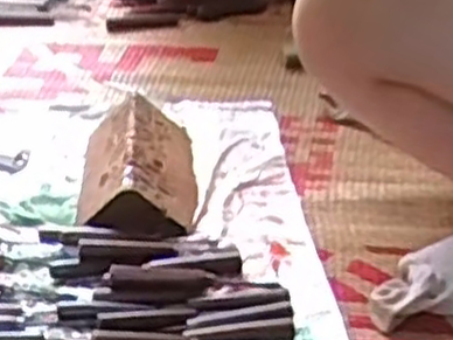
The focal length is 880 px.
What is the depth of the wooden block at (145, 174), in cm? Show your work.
Edges: (137, 93), (137, 234)
Physical span ≈ 16.9 cm
Apparent span = 234 − 93 = 141 px
Distance from the camera = focal length × physical span ÷ apparent span = 880 × 16.9 ÷ 141 = 105.5 cm
